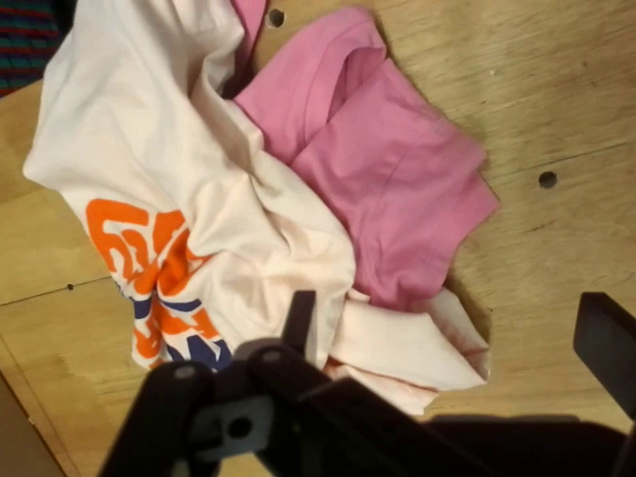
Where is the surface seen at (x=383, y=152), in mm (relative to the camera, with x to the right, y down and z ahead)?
(34, -44, 248)

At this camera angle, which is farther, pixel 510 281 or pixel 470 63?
pixel 510 281

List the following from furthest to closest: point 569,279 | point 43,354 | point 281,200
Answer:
point 43,354 → point 569,279 → point 281,200

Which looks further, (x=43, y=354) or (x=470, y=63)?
(x=43, y=354)

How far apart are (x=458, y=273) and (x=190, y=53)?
0.189 m

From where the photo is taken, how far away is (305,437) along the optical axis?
0.095 m

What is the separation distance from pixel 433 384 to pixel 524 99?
0.156 metres

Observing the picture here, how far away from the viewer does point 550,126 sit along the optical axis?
0.794 ft

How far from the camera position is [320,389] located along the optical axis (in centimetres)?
9.6

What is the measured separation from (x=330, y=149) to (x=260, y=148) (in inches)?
1.46

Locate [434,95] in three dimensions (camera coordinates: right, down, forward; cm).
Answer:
(6.2, -7.7, 25.7)

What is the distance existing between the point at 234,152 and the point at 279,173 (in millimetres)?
28

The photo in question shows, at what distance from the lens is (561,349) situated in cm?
27.8

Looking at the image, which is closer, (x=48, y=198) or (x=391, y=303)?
(x=391, y=303)

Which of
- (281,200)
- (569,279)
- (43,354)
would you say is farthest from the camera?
(43,354)

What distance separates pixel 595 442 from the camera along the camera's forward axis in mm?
86

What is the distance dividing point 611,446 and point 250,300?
189mm

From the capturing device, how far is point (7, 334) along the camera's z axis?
451 mm

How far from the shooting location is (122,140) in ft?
0.830

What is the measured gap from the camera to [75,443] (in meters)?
0.468

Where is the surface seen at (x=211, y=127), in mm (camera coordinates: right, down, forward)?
(-51, -53, 239)

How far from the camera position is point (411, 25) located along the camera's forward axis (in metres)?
0.251

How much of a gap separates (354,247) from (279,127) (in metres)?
0.075
